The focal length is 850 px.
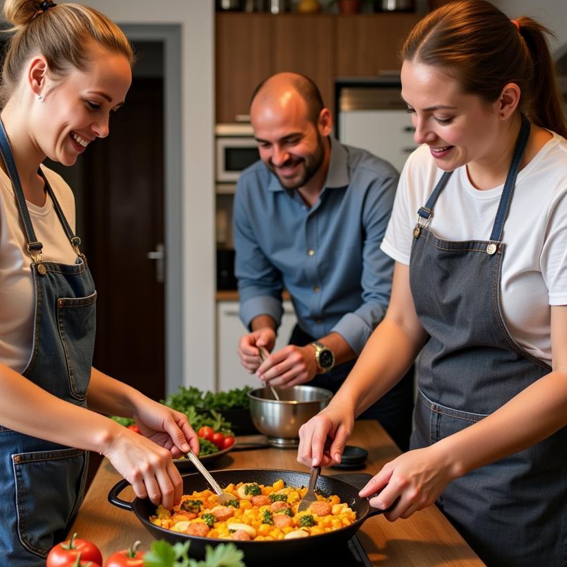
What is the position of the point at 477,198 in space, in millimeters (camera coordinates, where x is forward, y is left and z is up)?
(1622, -367, 161)

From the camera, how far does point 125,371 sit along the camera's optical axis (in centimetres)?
749

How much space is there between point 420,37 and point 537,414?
27.2 inches

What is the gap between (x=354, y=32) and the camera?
519cm

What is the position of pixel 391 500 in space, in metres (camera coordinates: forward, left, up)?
(1.31, -0.17, -0.34)

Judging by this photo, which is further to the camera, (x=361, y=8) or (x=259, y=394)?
(x=361, y=8)

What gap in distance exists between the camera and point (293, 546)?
1153 mm

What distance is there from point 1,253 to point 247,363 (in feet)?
3.40

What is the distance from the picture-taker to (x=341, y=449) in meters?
1.53

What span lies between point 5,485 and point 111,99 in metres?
0.68

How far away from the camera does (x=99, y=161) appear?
7305 mm

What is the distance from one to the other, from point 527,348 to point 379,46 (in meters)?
3.96

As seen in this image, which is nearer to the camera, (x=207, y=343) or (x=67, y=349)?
(x=67, y=349)

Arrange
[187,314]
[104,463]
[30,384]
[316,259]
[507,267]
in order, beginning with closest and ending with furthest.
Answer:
[30,384] → [507,267] → [104,463] → [316,259] → [187,314]

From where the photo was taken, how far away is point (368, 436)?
2085 millimetres

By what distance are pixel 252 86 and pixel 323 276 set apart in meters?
2.72

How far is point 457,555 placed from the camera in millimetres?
1341

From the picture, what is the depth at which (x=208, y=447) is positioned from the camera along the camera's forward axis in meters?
1.78

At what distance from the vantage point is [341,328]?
7.81 ft

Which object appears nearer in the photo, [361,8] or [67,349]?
[67,349]

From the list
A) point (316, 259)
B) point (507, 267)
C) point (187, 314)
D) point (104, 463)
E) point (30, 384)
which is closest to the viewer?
point (30, 384)

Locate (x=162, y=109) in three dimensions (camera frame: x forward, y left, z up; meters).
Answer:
(7.33, 1.04, 1.50)

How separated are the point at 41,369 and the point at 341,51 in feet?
13.7
